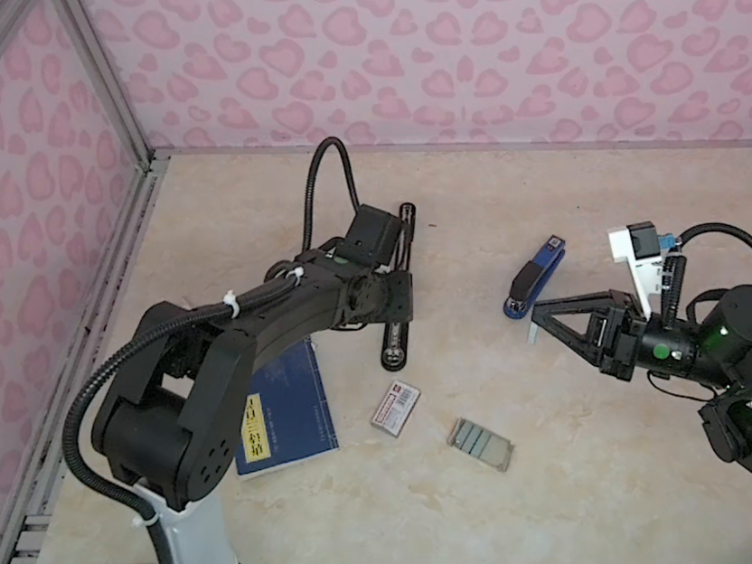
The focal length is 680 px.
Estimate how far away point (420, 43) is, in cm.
110.1
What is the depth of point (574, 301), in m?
0.68
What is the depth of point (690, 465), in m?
0.87
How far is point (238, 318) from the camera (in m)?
0.55
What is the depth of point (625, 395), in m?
0.93
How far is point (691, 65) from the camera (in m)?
1.15
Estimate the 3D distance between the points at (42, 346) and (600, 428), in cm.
79.3
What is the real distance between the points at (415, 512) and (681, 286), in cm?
44.3
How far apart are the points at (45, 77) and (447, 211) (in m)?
0.64
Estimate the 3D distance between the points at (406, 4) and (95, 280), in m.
0.67
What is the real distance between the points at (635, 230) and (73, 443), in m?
0.50
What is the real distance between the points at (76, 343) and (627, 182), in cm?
93.8
